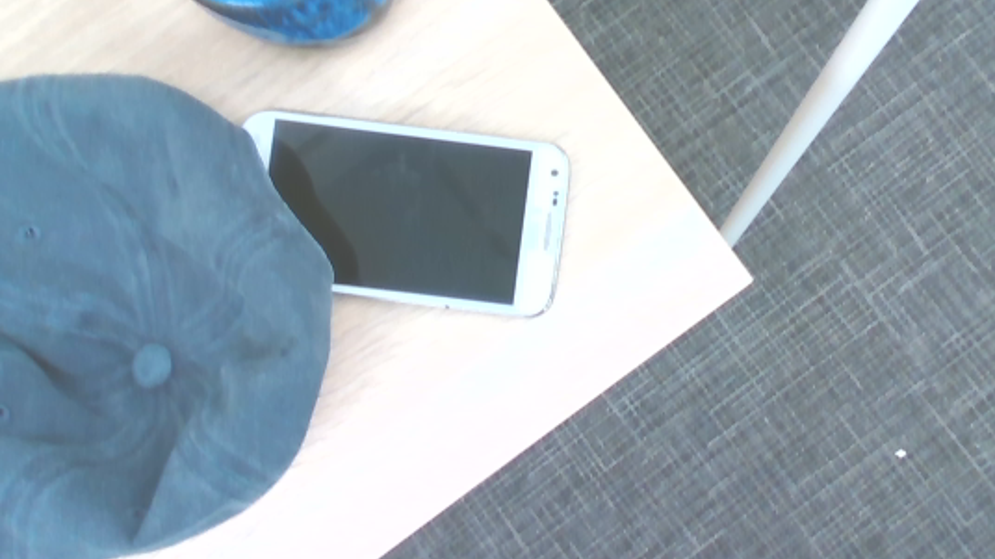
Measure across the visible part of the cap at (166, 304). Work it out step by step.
True size ~ 15.4 cm
Edge pixels: (166, 86), (166, 545)
Size in pixels = 545 - 86 = 459 px
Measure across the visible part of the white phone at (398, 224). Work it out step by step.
True size ~ 6.6 cm
Edge pixels: (389, 300), (410, 126)
Size in pixels = sqrt((410 - 389)**2 + (300 - 126)**2) = 175 px
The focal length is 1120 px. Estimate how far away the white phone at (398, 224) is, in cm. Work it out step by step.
Distance from the camera = focal length * true size / size in pixels = 1120 * 6.6 / 175 = 42.2 cm
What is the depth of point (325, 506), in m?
0.43
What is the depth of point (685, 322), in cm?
42.9
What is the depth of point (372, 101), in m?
0.44
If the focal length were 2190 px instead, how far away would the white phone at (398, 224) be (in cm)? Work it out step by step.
Distance from the camera = focal length * true size / size in pixels = 2190 * 6.6 / 175 = 82.6 cm
